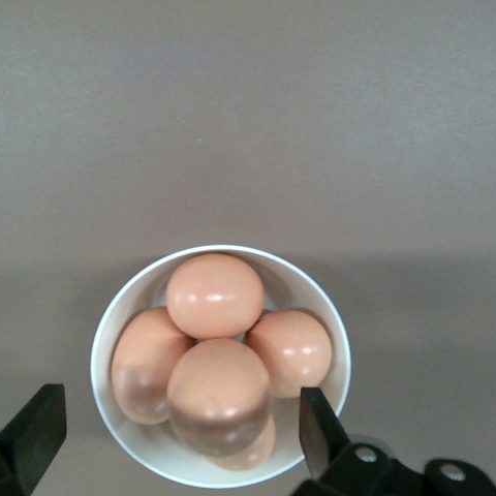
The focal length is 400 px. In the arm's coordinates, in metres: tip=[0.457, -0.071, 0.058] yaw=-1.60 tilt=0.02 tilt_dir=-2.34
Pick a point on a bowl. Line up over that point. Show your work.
Bowl: pixel (153, 444)
Spot straight below the gripper: (186, 395)
Error right in the image ≈ -0.018 m
Error up in the image ≈ -0.040 m
Image right, in the arm's axes = (cos(yaw), sin(yaw)) = (cos(-1.60), sin(-1.60)) = (-0.029, -1.000)
Image up, in the arm's axes = (-sin(yaw), cos(yaw)) = (1.000, -0.029)
Move = error right × image right + error up × image up = -0.018 × (-0.029, -1.000) + (-0.040) × (1.000, -0.029) = (-0.039, 0.019) m
Target = tip + move = (0.457, -0.071) + (-0.039, 0.019) = (0.418, -0.052) m
Distance to move = √((-0.039)² + 0.019²) = 0.043 m
Lined up before the move (within 0.02 m)? 0.043 ≥ 0.02, so no
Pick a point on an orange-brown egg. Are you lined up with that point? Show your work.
Orange-brown egg: pixel (220, 400)
Spot straight below the gripper: (186, 395)
Error right in the image ≈ 0.014 m
Error up in the image ≈ 0.002 m
Image right, in the arm's axes = (cos(yaw), sin(yaw)) = (cos(-1.60), sin(-1.60)) = (-0.029, -1.000)
Image up, in the arm's axes = (-sin(yaw), cos(yaw)) = (1.000, -0.029)
Move = error right × image right + error up × image up = 0.014 × (-0.029, -1.000) + 0.002 × (1.000, -0.029) = (0.002, -0.014) m
Target = tip + move = (0.457, -0.071) + (0.002, -0.014) = (0.459, -0.085) m
Distance to move = √(0.002² + (-0.014)²) = 0.014 m
Lined up (within 0.02 m)? 0.014 < 0.02, so yes
